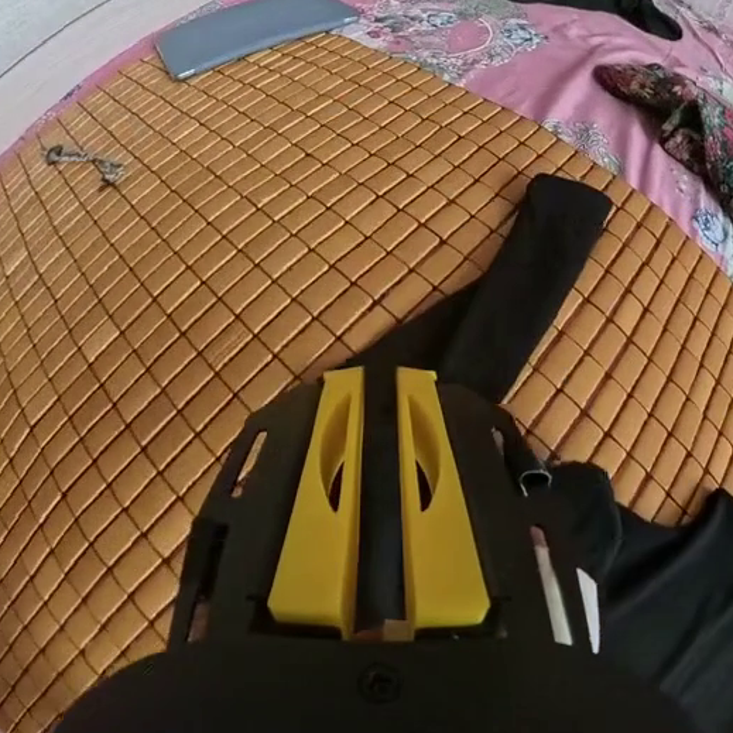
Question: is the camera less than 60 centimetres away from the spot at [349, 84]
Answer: Yep

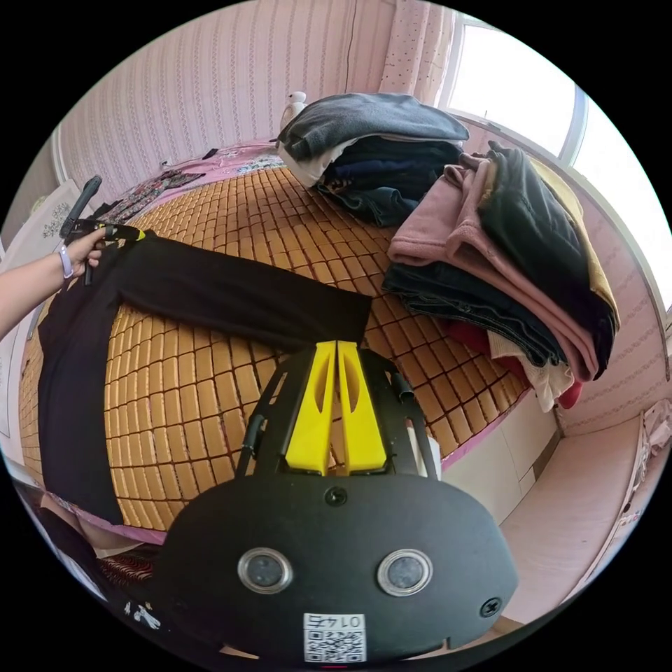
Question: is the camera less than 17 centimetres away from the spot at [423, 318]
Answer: Nope

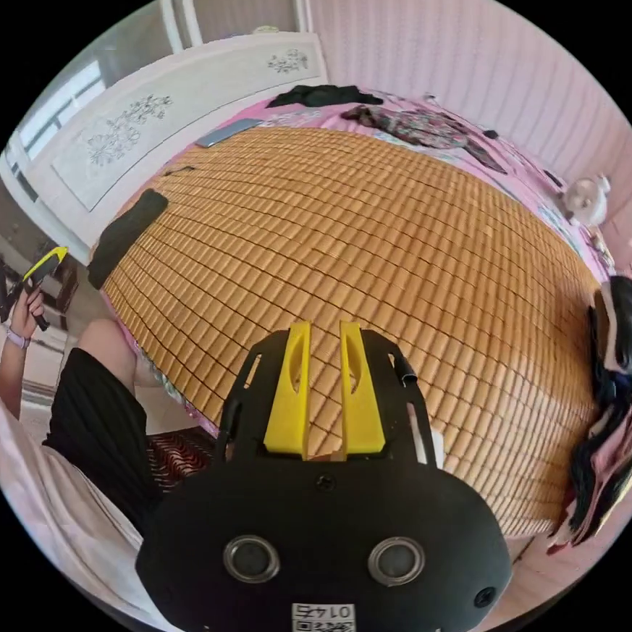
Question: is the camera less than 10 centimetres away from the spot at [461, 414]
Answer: Nope

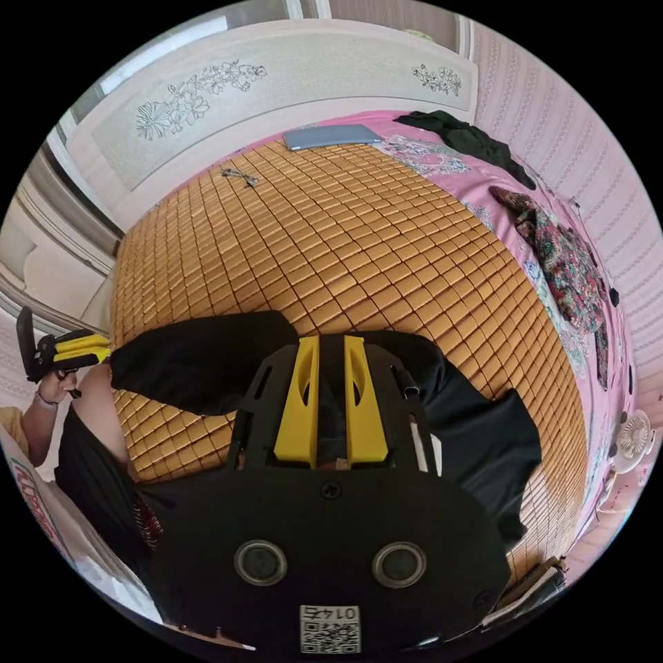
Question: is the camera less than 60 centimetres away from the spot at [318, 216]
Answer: Yep

